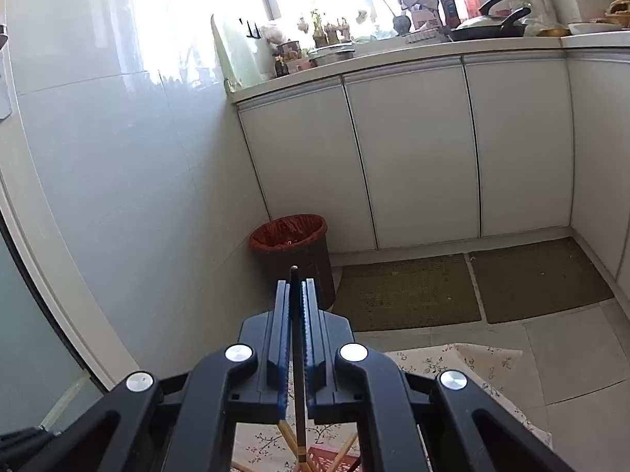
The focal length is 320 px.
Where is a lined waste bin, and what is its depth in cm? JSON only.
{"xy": [308, 247], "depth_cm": 95.1}
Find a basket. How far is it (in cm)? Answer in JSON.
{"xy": [323, 455], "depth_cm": 29.1}
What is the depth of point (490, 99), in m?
0.830
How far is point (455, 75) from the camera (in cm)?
83.7
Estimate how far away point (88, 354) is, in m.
0.367
